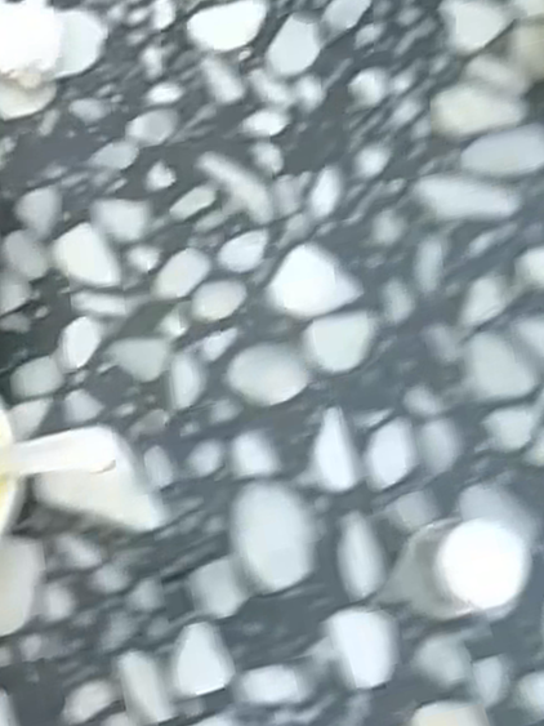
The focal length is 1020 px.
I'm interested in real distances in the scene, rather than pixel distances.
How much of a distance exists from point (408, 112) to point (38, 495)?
0.936ft

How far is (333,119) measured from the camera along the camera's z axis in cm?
56.0

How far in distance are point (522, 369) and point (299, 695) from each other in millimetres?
198

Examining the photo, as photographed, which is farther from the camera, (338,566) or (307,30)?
(307,30)

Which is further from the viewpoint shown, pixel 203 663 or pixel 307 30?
pixel 307 30

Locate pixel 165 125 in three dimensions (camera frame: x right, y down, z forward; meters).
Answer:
(-0.058, -0.130, 0.557)

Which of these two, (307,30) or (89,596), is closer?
(89,596)

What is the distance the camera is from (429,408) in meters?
0.530

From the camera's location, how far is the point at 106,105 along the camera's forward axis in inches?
21.96

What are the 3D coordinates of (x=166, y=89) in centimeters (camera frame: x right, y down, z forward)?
(-5.8, -15.2, 56.1)

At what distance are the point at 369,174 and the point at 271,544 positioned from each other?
20.4 centimetres

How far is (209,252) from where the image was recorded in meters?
0.544

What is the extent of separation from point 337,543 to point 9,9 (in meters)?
0.336

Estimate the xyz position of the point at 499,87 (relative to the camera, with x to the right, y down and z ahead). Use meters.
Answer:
(0.127, -0.154, 0.570)

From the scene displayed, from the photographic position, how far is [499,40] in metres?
0.573

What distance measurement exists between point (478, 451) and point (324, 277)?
0.393 ft

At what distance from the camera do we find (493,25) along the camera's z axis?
1.887 feet

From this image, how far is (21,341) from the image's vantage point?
52.9cm

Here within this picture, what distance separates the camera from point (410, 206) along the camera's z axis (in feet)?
1.810

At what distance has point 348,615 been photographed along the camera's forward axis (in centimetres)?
50.7
